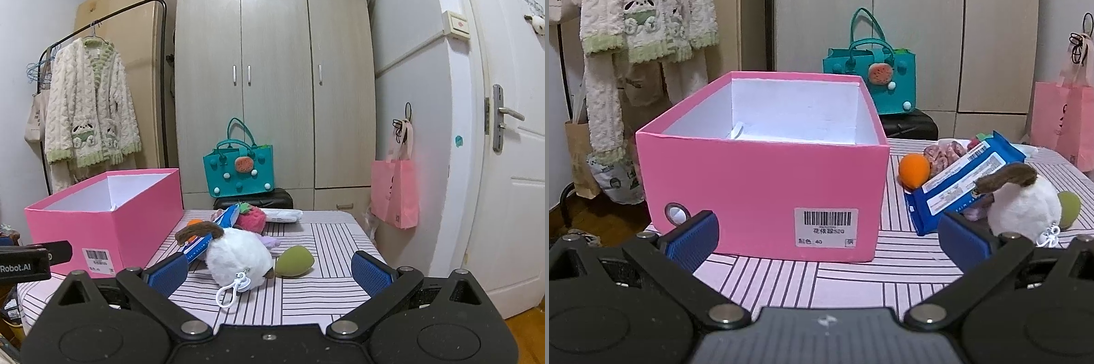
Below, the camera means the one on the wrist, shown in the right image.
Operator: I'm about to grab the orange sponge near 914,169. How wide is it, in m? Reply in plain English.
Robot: The span of the orange sponge near 914,169 from edge to edge is 0.041 m.
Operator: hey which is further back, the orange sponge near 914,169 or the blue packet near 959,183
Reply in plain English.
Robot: Ranking the orange sponge near 914,169 and the blue packet near 959,183 by depth, the farther comes out as the orange sponge.
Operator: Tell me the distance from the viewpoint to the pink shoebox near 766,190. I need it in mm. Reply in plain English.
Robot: Looking through the camera, the pink shoebox near 766,190 is about 262 mm away.
